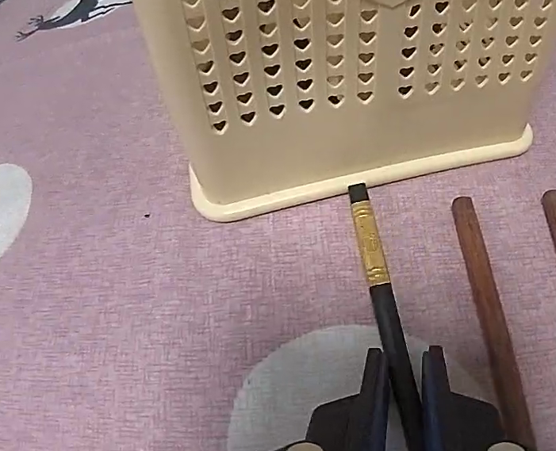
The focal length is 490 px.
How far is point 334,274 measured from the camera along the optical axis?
0.15m

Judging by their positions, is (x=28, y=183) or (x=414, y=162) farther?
(x=28, y=183)

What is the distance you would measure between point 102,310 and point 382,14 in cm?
12.5

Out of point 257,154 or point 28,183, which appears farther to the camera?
point 28,183

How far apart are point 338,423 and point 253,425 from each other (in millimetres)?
41

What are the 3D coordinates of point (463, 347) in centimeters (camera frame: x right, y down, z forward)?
(5.2, 3.5, 12.8)

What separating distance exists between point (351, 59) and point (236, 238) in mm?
70

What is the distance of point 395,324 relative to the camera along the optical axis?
13.3 cm

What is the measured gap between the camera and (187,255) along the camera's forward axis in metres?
0.16

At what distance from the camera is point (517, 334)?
12.7cm

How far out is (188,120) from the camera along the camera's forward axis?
14.0cm

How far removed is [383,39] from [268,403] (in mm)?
105

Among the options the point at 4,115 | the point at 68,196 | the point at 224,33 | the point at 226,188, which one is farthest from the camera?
the point at 4,115

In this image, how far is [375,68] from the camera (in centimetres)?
13.5

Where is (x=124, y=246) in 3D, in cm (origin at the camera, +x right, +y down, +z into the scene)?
(-5.6, 0.7, 17.1)

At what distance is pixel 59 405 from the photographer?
13.5 centimetres

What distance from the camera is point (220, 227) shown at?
0.557 feet
